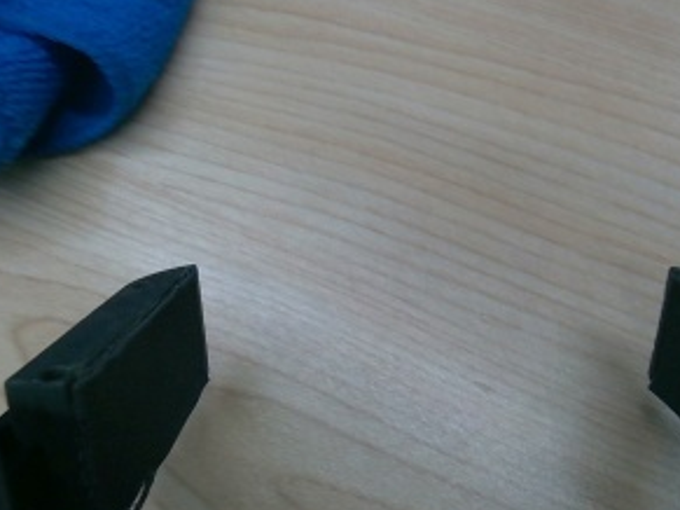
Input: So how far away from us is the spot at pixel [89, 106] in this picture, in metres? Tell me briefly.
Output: It's 0.140 metres away.
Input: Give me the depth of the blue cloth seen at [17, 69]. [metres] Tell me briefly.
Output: Around 0.120 metres.
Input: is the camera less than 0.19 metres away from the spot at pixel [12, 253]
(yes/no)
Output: yes
